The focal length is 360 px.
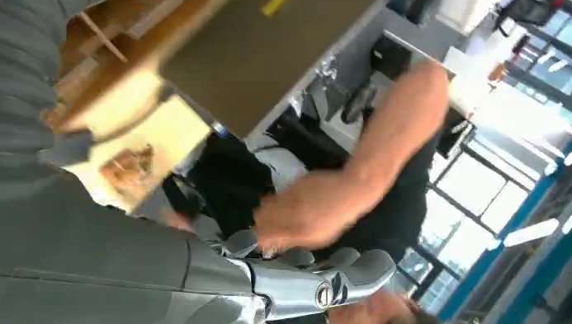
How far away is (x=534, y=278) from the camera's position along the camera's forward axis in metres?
3.718

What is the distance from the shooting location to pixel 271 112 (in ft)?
1.141

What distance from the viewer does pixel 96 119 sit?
50.0 centimetres

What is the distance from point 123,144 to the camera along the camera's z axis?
56.8 centimetres

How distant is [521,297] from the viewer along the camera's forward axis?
3.694 m

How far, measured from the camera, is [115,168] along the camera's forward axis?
22.75 inches

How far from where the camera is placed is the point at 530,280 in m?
3.715

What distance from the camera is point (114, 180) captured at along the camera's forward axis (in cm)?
58.8
